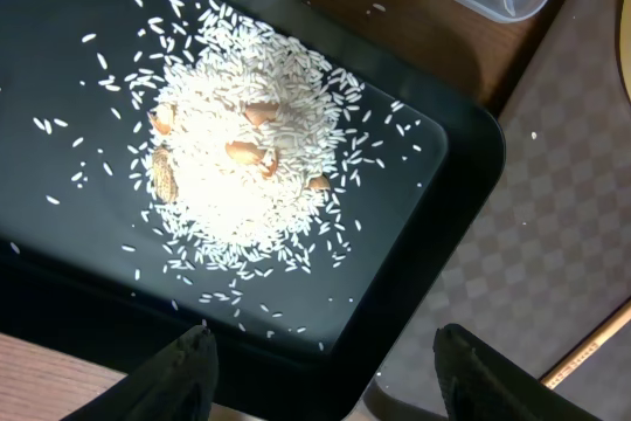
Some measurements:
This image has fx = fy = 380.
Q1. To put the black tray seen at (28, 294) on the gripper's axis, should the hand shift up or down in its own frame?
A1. down

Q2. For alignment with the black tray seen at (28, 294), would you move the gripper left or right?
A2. left

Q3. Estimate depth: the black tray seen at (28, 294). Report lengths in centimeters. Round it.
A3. 19cm

